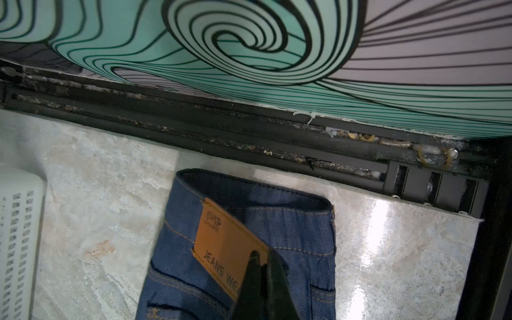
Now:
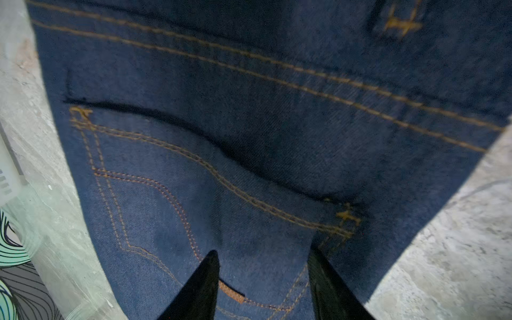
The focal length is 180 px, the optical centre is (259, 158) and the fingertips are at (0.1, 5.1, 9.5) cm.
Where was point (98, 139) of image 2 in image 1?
out of view
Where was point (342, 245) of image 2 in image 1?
out of view
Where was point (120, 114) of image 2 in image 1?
[172, 311]
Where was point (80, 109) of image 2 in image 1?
[154, 309]
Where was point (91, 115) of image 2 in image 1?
[158, 312]
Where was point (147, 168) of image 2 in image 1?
out of view
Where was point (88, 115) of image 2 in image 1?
[156, 311]
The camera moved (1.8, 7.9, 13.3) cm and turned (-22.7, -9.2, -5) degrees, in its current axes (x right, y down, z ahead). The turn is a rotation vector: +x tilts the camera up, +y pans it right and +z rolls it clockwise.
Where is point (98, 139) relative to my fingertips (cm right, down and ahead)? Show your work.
Same point in image 1: out of view, so can't triangulate
Depth by eye ≈ 10.6 cm
Right of the camera = (x - centre x) * depth / focal length = (98 - 259) * 10.6 / 180 = -9.5 cm
Down from the camera = (y - centre y) * depth / focal length = (139 - 158) * 10.6 / 180 = -1.1 cm
Offset = (right, down, depth) - fingertips = (-9.5, -1.1, 10.6) - (0.1, 5.1, 9.5) = (-9.6, -6.2, 1.1) cm
Between the fingers? no
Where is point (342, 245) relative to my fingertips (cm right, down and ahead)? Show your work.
Same point in image 1: out of view, so can't triangulate
Depth by eye ≈ 9.7 cm
Right of the camera ≈ 4.5 cm
Down from the camera ≈ 4.4 cm
Offset = (right, down, depth) - fingertips = (4.5, 4.4, 9.7) - (0.1, 5.1, 9.5) = (4.4, -0.7, 0.2) cm
Between the fingers? maybe
